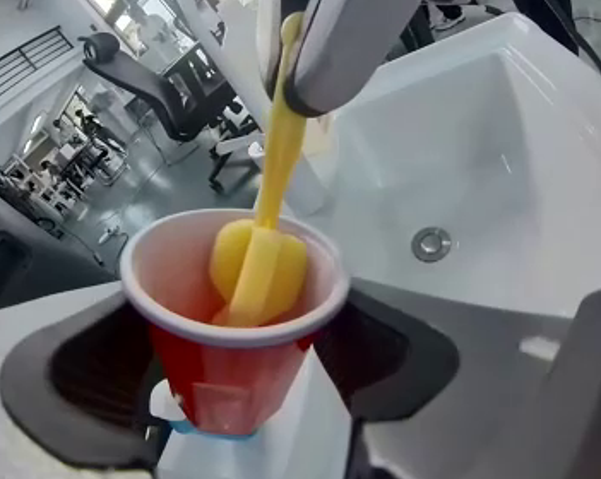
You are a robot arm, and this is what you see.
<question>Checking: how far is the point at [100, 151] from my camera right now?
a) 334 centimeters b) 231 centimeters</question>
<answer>a) 334 centimeters</answer>
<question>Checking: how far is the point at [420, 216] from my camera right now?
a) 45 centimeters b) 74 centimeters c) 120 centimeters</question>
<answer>a) 45 centimeters</answer>
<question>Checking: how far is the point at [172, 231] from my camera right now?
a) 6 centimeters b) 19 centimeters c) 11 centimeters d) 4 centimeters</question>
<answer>c) 11 centimeters</answer>
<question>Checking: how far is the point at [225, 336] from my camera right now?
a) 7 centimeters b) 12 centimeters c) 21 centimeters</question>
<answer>a) 7 centimeters</answer>
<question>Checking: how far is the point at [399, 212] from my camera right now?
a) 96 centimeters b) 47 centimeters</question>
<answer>b) 47 centimeters</answer>
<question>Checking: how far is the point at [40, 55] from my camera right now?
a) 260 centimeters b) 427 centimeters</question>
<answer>a) 260 centimeters</answer>
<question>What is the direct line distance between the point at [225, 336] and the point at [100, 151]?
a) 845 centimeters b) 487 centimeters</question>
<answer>b) 487 centimeters</answer>
